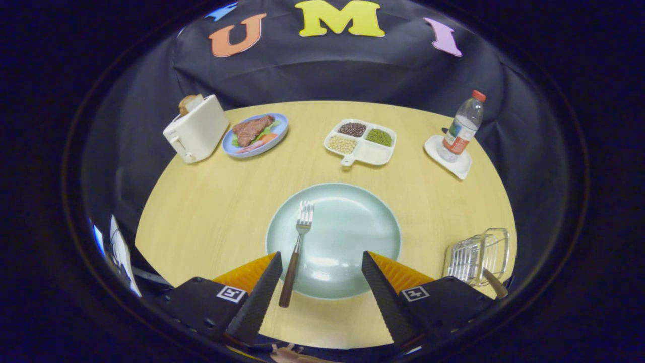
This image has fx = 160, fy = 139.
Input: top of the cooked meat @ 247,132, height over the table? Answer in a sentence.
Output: The top of the cooked meat @ 247,132 is 0.052 metres above the table.
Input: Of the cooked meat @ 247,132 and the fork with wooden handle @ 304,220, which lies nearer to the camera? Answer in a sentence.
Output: Comparing the cooked meat @ 247,132 and the fork with wooden handle @ 304,220, the smaller distance from the camera belongs to the fork with wooden handle.
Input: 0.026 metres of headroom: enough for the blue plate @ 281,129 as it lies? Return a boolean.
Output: false
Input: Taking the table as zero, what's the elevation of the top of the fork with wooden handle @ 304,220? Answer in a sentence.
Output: Measured up from the table, the highest point of the fork with wooden handle @ 304,220 is at 0.054 metres.
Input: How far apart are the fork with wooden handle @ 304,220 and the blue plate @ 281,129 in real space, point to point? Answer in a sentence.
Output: In the real scene, the fork with wooden handle @ 304,220 and the blue plate @ 281,129 are separated by 0.298 metres, point to point.
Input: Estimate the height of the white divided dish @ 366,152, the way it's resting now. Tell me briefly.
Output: The white divided dish @ 366,152 rises 0.021 metres from the table.
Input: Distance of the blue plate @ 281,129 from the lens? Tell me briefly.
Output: The camera depth at the blue plate @ 281,129 is 0.410 metres.
